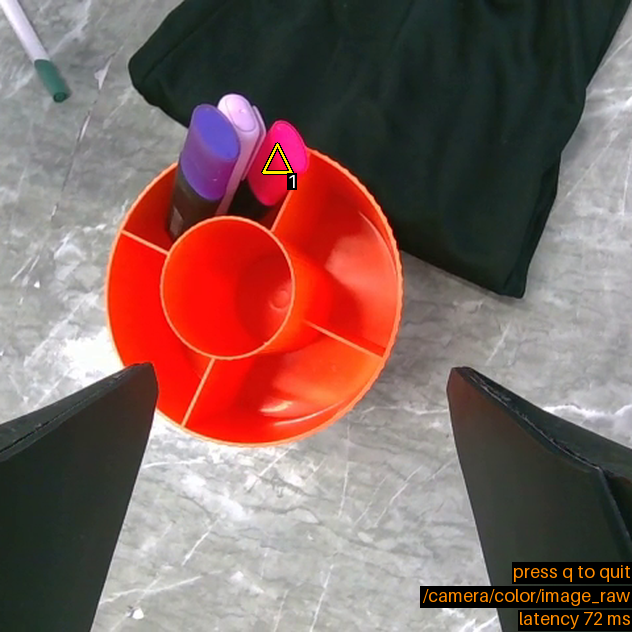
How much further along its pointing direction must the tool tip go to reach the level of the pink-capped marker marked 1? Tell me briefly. Approximately 118mm.
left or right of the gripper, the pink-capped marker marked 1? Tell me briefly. Should be left.
